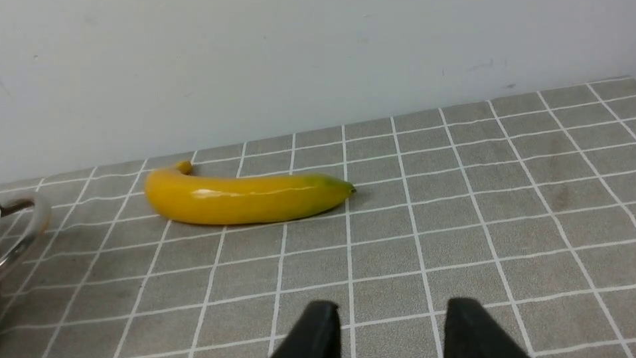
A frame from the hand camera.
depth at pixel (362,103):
58.1cm.
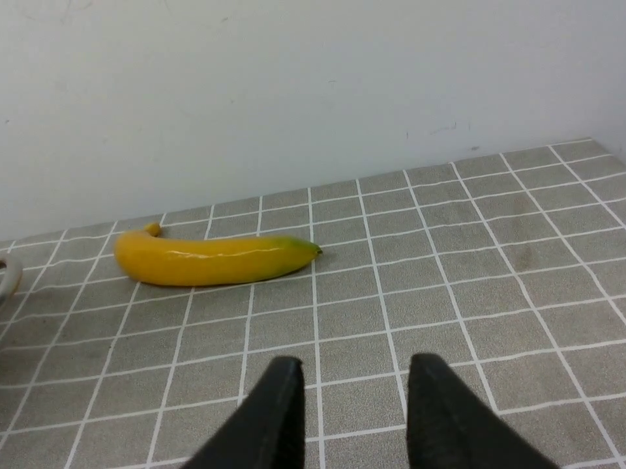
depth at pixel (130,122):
55.3cm.
